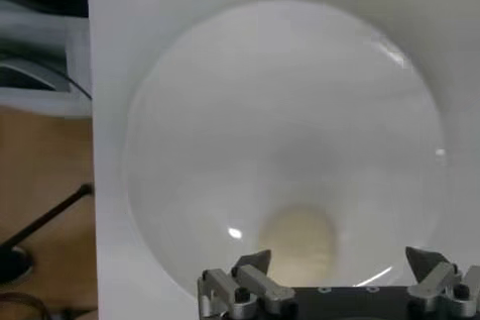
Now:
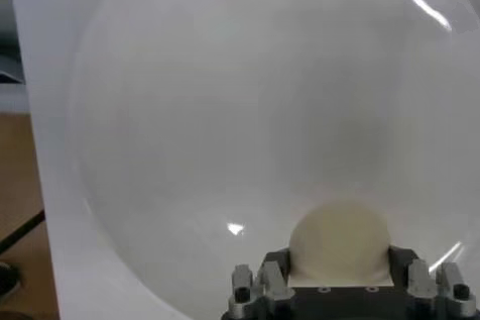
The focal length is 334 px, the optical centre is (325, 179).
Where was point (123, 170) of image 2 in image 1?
[157, 185]
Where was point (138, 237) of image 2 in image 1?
[163, 236]
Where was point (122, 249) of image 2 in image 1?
[151, 244]
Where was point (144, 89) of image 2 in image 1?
[178, 127]
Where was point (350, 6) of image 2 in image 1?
[334, 75]
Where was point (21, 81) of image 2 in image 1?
[60, 89]
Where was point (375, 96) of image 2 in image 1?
[349, 142]
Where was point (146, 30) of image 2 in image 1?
[183, 87]
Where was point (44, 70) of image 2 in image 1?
[107, 108]
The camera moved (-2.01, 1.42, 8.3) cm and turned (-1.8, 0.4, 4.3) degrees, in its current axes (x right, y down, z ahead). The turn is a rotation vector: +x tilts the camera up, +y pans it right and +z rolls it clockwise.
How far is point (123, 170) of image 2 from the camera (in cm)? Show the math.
Same point in image 1: (157, 185)
Lens distortion: small
With the camera's turn undone = (157, 185) rotated by (1.8, -0.4, -4.3) degrees = (155, 187)
Disparity in x = 155 − 123 = 32 px
Pixels from centre = 155 − 325 = -170 px
Depth = (focal length × move right − pixels from centre × move ahead) ÷ disparity = (334 × (-2.01) − (-170) × 8.3) ÷ 32 = (-671.34 − (-1411)) ÷ 32 = 739.66 ÷ 32 = 23.1 cm
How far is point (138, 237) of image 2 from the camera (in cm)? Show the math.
Same point in image 1: (163, 236)
Lens distortion: small
With the camera's turn undone = (163, 236) rotated by (1.8, -0.4, -4.3) degrees = (165, 237)
Disparity in x = 165 − 138 = 27 px
Pixels from centre = 165 − 325 = -160 px
Depth = (focal length × move right − pixels from centre × move ahead) ÷ disparity = (334 × (-2.01) − (-160) × 8.3) ÷ 27 = (-671.34 − (-1328)) ÷ 27 = 656.66 ÷ 27 = 24.3 cm
